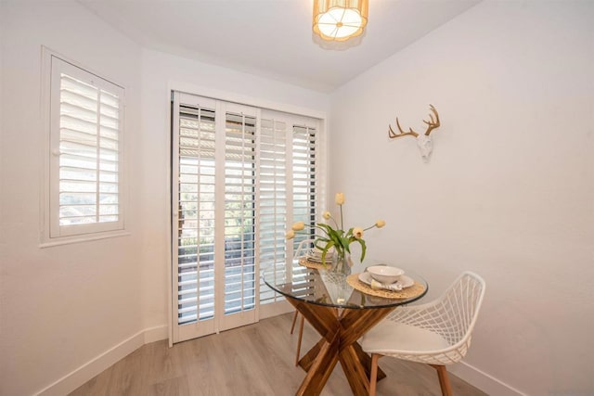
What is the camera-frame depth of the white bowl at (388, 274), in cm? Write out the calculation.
Edges: (366, 269), (403, 275)
Physical size across the line of sight ≈ 21.4 cm
Apparent size = √((403 − 366)² + (275 − 269)²) = 37 px
Focal length ≈ 240 px
Depth = focal length × physical size ÷ apparent size = 240 × 21.4 ÷ 37 = 138.8 cm
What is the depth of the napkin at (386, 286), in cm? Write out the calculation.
Edges: (370, 284), (402, 287)
Physical size across the line of sight ≈ 17.7 cm
Apparent size = √((402 − 370)² + (287 − 284)²) = 32 px
Depth = focal length × physical size ÷ apparent size = 240 × 17.7 ÷ 32 = 132.8 cm
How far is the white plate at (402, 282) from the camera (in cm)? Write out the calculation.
Edges: (359, 278), (414, 282)
Physical size across the line of sight ≈ 32.8 cm
Apparent size = √((414 − 359)² + (282 − 278)²) = 55 px
Depth = focal length × physical size ÷ apparent size = 240 × 32.8 ÷ 55 = 143.1 cm
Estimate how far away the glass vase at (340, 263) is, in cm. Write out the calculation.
Edges: (342, 252), (342, 275)
Physical size across the line of sight ≈ 15.3 cm
Apparent size = 275 − 252 = 23 px
Depth = focal length × physical size ÷ apparent size = 240 × 15.3 ÷ 23 = 159.7 cm
